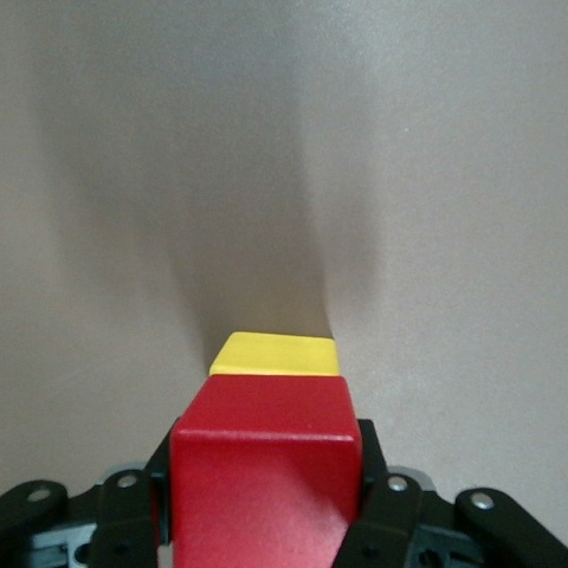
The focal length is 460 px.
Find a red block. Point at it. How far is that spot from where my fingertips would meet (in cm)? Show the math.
Where the fingertips would meet: at (273, 462), depth ≈ 16.4 cm
Red block: at (264, 473), depth ≈ 11.5 cm
Forward = object depth − fingertip depth = 11.5 − 16.4 = -4.9 cm
Right of the fingertips ≈ 0.1 cm
Down from the fingertips ≈ -1.6 cm
Distance = √(forward² + right² + down²) = √((-4.9)² + 0.1² + (-1.6)²) = 5.2 cm
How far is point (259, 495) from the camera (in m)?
0.116
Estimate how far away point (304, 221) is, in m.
0.213
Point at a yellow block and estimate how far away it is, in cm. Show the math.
Pixel: (276, 354)
Edge pixels: (218, 353), (336, 353)
Apparent size = 336 − 218 = 118 px
Physical size ≈ 5.1 cm
Distance from the camera = focal length × physical size / apparent size = 460 × 5.1 / 118 = 19.9 cm
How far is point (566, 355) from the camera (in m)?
0.220
